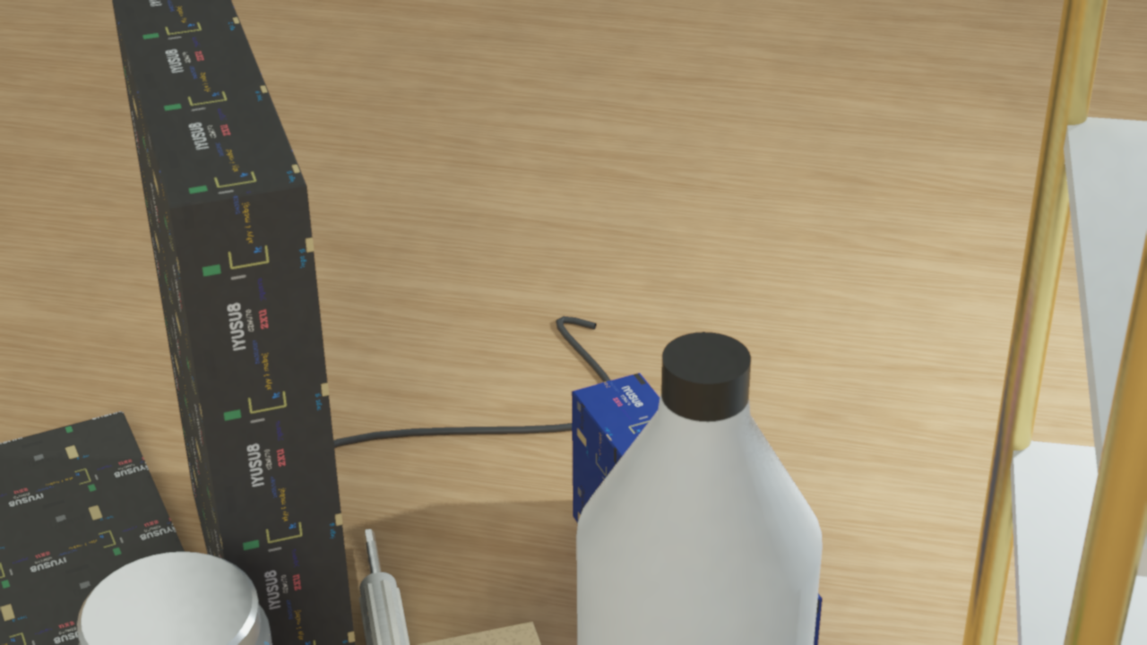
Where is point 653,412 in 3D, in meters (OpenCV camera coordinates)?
(0.042, 0.047, 0.949)

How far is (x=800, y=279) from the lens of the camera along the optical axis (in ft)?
3.983

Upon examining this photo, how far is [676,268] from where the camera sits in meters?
1.226

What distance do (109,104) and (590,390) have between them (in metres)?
0.628

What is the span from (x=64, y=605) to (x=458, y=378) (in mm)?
286

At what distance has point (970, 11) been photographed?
1.555m

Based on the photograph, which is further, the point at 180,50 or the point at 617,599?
the point at 180,50

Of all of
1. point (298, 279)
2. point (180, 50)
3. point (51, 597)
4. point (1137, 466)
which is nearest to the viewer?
point (1137, 466)

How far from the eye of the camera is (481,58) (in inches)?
58.57

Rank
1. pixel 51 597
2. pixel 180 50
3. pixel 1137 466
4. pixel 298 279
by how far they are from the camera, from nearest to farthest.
pixel 1137 466
pixel 298 279
pixel 180 50
pixel 51 597

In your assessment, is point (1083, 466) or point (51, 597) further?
point (51, 597)

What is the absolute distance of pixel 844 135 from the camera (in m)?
1.376

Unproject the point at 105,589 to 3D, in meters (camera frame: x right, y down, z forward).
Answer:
(-0.196, 0.111, 0.760)

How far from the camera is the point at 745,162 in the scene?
4.408ft

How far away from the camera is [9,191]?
1.317 metres

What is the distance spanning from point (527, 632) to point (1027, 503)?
24.3cm

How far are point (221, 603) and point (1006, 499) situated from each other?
344mm

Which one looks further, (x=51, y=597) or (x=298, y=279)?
(x=51, y=597)

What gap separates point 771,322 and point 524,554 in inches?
10.61

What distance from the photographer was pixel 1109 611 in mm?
505

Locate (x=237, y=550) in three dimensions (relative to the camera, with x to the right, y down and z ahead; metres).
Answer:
(-0.149, 0.101, 0.808)

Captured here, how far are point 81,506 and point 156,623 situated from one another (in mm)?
289

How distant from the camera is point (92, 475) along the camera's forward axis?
103.4 centimetres
